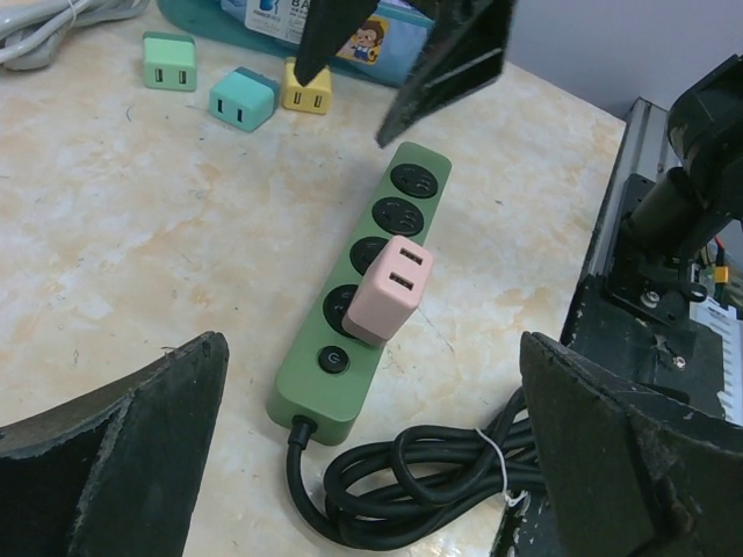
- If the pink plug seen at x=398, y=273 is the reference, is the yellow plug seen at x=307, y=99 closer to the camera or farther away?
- Farther.
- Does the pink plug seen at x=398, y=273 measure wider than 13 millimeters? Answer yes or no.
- Yes.
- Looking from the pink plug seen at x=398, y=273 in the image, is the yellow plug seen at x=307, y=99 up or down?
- Up.
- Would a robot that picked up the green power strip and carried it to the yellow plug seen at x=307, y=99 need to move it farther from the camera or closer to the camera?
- Farther.
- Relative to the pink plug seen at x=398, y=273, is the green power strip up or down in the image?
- Down.
